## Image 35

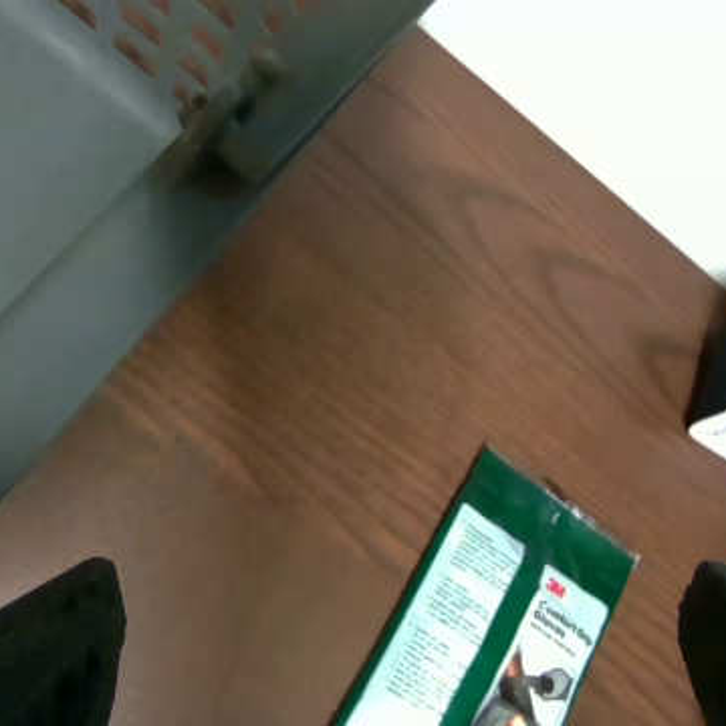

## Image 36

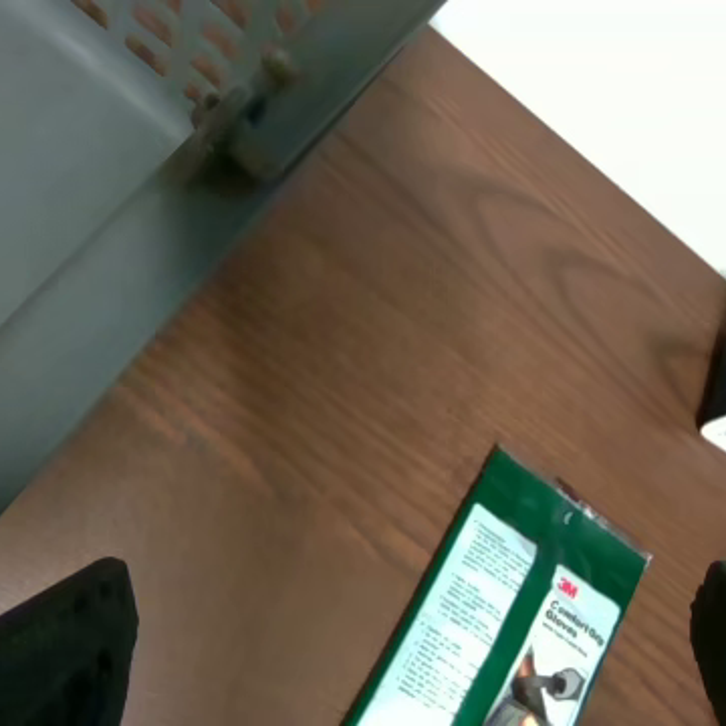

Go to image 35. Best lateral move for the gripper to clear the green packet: left.
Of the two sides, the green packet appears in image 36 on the right.
